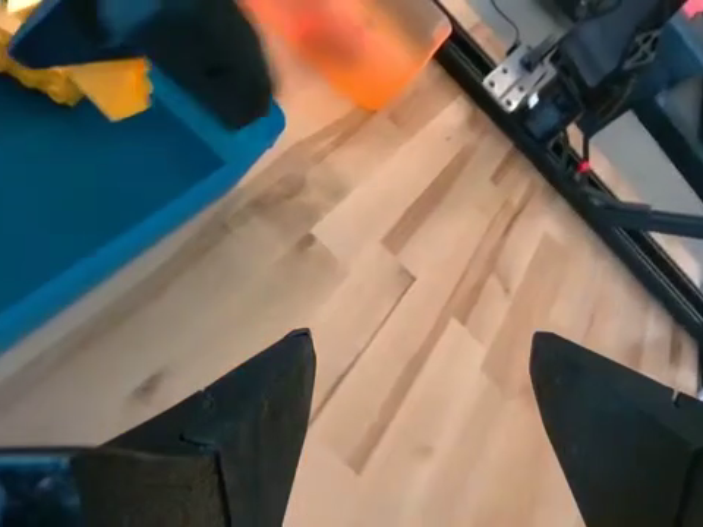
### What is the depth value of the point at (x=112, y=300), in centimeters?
26.8 centimeters

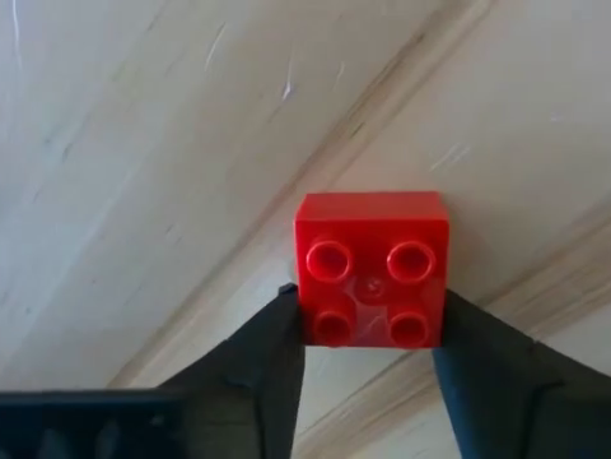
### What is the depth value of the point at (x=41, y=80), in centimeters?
10.3 centimeters

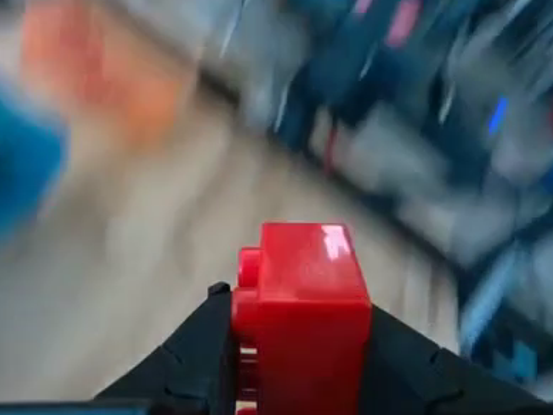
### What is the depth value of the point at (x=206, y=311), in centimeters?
8.9 centimeters

